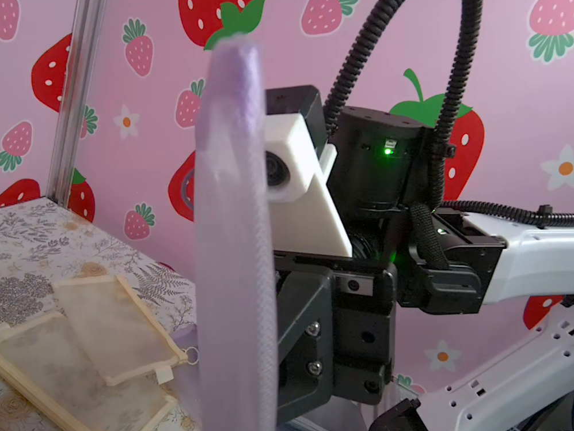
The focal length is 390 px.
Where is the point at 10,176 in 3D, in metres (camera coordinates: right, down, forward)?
(-0.544, -0.071, 0.726)

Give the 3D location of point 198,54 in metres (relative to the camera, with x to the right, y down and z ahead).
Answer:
(-0.163, -0.271, 0.701)

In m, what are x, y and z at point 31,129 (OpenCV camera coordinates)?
(-0.504, -0.158, 0.736)

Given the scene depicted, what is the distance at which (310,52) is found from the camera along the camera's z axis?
653mm

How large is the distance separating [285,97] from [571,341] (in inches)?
15.32

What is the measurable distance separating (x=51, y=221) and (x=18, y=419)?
42.5 cm

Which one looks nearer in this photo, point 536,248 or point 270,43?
point 536,248

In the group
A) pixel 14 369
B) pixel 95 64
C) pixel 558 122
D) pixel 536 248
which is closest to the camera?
pixel 536 248

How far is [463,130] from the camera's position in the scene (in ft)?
2.057

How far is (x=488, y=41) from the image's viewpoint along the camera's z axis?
23.35 inches

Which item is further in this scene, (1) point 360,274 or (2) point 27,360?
(2) point 27,360

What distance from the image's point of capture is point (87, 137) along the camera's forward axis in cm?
79.3

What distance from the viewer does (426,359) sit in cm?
70.6

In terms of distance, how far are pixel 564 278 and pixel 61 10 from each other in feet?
2.778

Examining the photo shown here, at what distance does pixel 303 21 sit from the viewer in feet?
2.119

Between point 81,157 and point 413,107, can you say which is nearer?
point 413,107

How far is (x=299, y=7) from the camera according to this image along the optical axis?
64.5cm

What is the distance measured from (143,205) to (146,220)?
0.031 meters

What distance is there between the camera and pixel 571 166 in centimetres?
60.1

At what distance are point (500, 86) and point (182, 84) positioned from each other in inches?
20.68

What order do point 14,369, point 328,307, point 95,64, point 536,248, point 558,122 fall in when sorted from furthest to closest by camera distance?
point 95,64, point 558,122, point 14,369, point 536,248, point 328,307

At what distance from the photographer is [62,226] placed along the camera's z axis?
72.7cm

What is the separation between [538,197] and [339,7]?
1.356 ft
